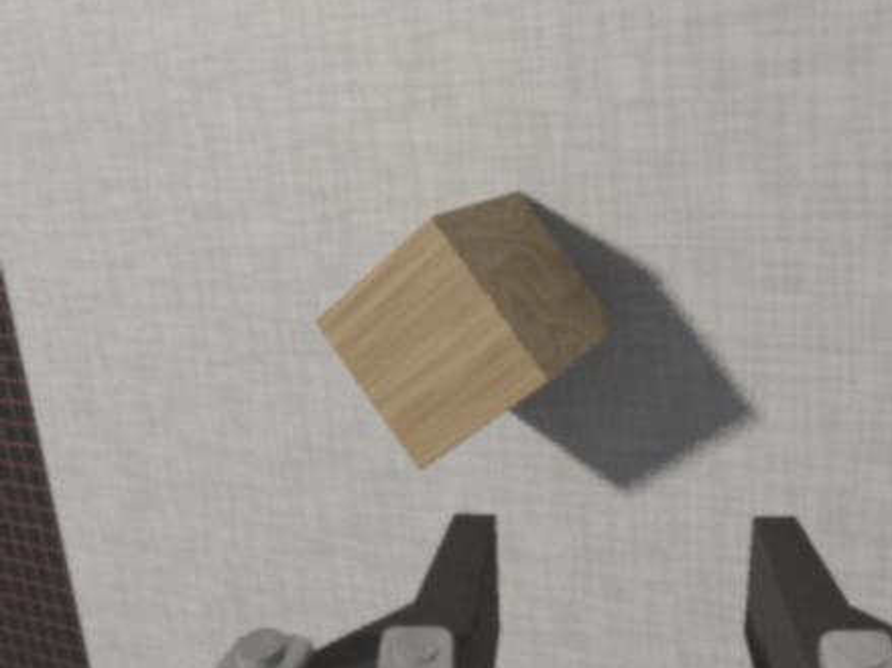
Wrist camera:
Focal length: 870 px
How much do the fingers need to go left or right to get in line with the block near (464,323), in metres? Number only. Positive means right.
-0.040
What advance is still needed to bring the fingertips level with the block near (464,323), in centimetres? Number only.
14.3
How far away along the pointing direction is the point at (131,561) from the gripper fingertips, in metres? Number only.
0.270
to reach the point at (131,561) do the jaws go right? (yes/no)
no
